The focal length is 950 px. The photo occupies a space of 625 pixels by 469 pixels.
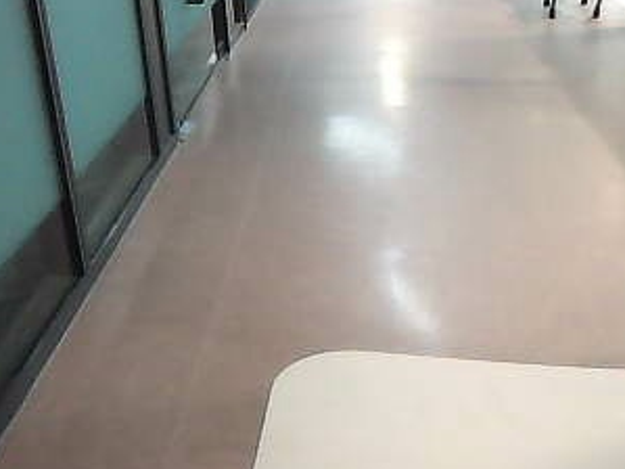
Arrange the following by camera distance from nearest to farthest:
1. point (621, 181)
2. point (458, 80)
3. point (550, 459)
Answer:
point (550, 459)
point (621, 181)
point (458, 80)

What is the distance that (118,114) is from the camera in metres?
2.737

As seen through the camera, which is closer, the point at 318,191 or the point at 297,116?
the point at 318,191

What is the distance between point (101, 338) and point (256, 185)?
99.8 centimetres

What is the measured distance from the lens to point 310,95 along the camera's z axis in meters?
4.008

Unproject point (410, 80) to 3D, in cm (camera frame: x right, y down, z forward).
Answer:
(42.7, -66.4, 415.5)

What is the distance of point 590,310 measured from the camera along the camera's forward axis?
215.2 cm

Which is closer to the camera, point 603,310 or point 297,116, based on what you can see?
point 603,310

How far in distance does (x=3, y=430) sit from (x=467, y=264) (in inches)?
46.41

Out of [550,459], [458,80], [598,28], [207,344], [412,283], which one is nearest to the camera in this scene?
[550,459]

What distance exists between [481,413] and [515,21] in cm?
488.4

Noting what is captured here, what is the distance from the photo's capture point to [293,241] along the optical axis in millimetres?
2620

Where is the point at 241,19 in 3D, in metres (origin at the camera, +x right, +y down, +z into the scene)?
(-0.350, -1.076, 4.973)

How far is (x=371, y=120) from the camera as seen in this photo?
11.983 ft

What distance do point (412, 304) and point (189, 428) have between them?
0.668 meters

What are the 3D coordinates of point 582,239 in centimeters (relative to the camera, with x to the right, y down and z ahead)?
(73.3, 1.2, 253.3)

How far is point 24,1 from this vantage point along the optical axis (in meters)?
2.024

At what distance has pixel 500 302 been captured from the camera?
2213mm

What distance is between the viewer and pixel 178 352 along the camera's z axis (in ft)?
6.857

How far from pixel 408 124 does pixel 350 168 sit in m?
0.520

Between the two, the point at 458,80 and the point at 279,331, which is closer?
the point at 279,331

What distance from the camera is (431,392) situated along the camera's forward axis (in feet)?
1.858

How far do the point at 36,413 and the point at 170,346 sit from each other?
0.328m
